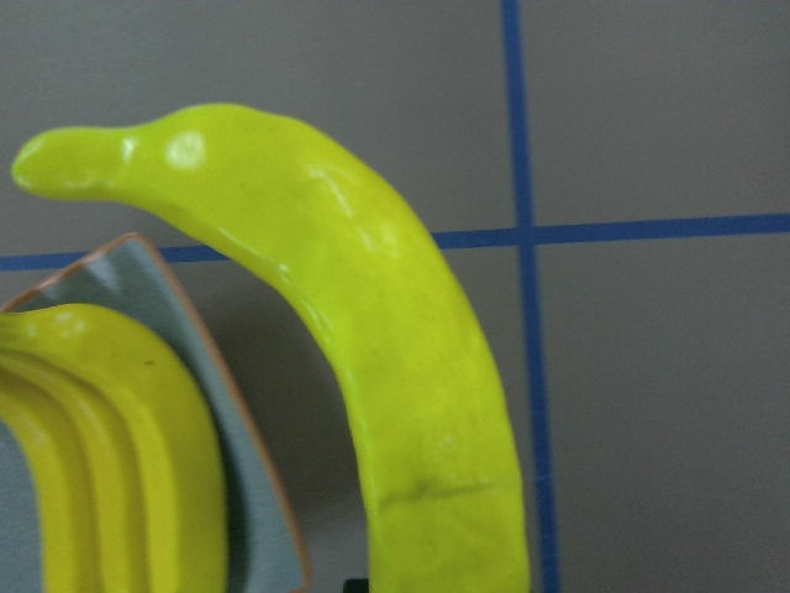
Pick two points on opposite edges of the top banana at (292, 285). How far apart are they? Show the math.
Actual span: about 12.0 cm
Endpoints: (151, 122), (526, 554)
Span in pixels = sqrt((526 - 151)^2 + (554 - 122)^2) = 572 px
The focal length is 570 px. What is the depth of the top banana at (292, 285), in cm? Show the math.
Depth = focal length * actual span / span in pixels = 570 * 12.0 / 572 = 12.0 cm
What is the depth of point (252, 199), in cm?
11.9
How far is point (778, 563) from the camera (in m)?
0.297
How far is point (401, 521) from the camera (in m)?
0.111
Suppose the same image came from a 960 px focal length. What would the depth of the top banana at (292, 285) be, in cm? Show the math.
Depth = focal length * actual span / span in pixels = 960 * 12.0 / 572 = 20.1 cm
